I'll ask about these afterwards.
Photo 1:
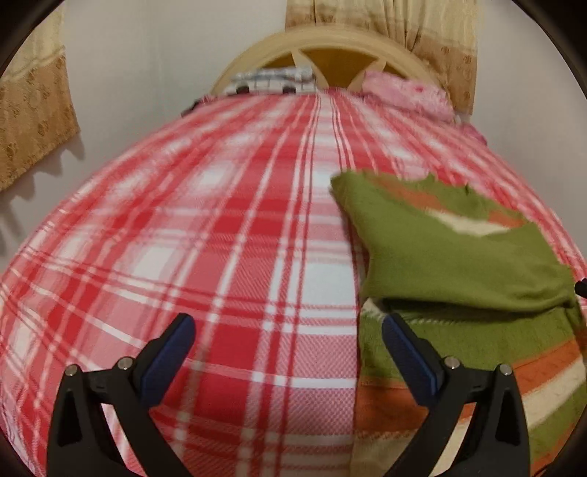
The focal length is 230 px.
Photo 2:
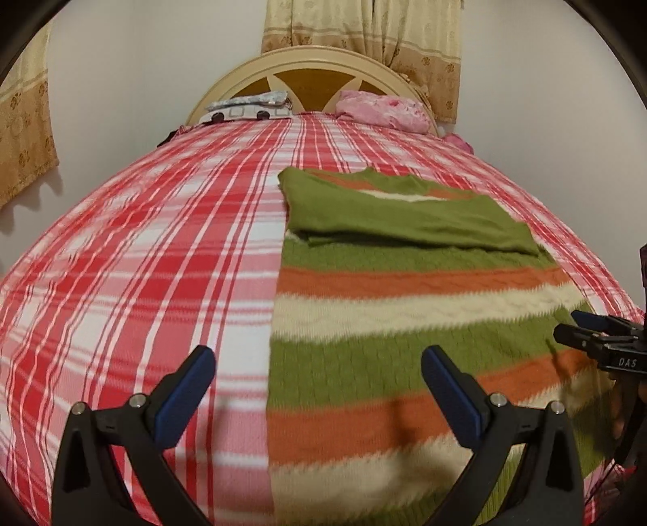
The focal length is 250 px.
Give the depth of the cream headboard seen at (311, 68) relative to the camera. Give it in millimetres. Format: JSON {"result_mm": 1119}
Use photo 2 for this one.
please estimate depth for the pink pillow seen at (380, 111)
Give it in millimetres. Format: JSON {"result_mm": 1042}
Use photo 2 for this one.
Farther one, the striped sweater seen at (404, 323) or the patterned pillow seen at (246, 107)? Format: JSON {"result": "patterned pillow"}
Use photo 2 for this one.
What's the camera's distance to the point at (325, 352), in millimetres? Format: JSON {"result_mm": 151}
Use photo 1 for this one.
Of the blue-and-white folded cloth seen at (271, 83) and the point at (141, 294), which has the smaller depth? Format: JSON {"result": "point at (141, 294)"}
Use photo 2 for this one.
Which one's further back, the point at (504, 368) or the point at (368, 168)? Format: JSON {"result": "point at (368, 168)"}
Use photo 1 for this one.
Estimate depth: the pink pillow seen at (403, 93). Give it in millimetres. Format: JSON {"result_mm": 817}
